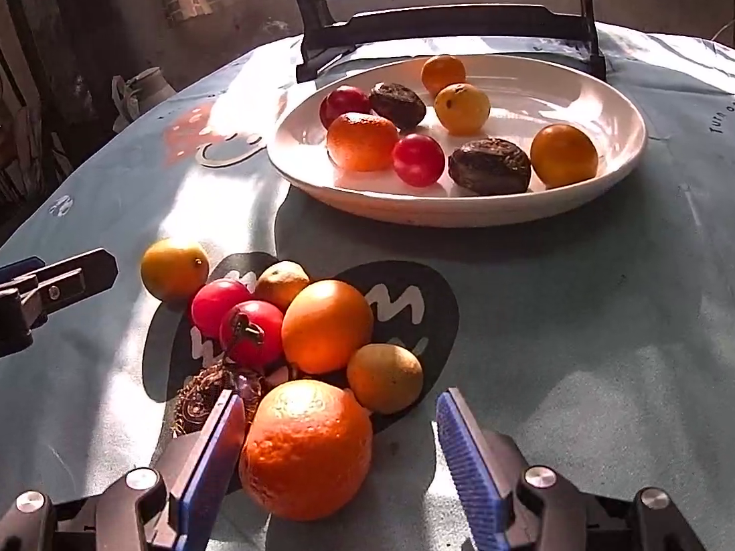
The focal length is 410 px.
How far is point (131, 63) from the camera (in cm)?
133.2
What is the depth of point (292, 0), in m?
0.990
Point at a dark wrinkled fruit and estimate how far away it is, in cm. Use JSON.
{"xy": [488, 166], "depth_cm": 19.2}
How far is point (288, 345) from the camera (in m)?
0.159
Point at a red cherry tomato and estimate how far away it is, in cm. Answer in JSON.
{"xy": [213, 302], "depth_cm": 18.9}
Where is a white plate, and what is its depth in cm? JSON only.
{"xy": [533, 94], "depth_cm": 29.2}
